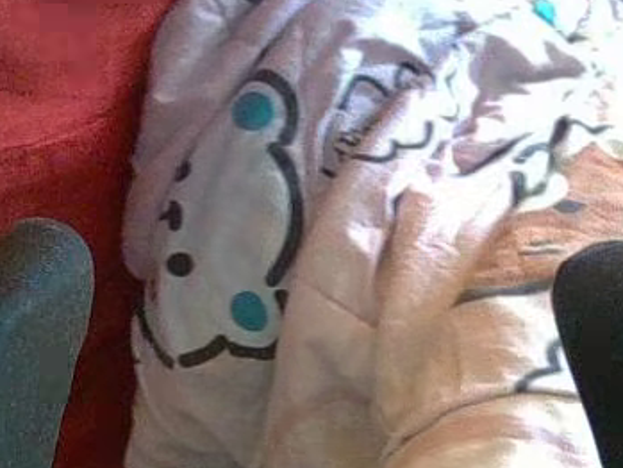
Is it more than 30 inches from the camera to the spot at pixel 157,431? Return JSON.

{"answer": false}

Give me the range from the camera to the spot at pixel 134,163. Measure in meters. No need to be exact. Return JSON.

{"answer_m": 0.50}

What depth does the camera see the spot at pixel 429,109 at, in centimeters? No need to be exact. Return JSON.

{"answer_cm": 46}

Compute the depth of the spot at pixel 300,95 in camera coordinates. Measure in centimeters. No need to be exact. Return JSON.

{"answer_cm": 45}

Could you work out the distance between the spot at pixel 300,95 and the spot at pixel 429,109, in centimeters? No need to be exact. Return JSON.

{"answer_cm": 8}

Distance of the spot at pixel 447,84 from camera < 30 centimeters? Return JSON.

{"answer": false}

